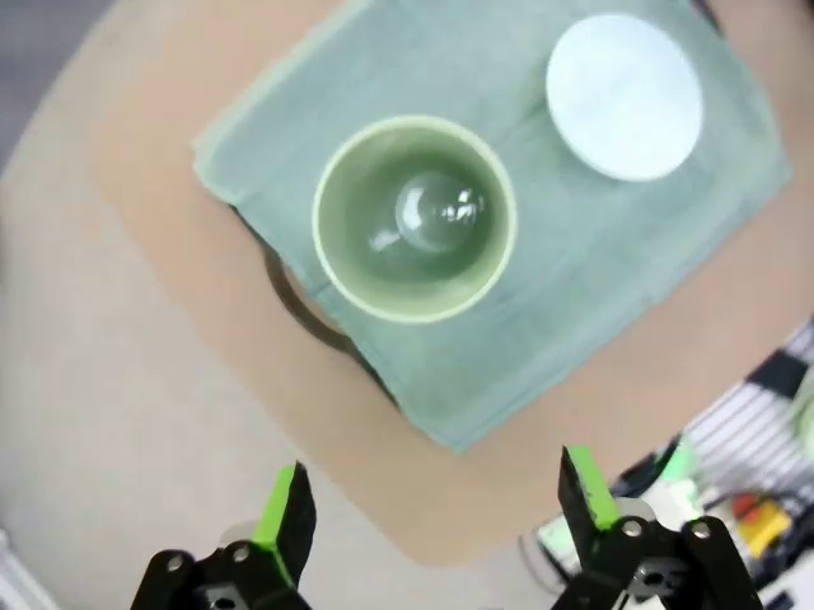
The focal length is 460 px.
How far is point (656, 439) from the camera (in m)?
0.38
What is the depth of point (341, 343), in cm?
35.8
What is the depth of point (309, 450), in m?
0.42
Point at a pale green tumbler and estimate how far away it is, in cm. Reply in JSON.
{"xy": [416, 210], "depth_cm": 34.6}
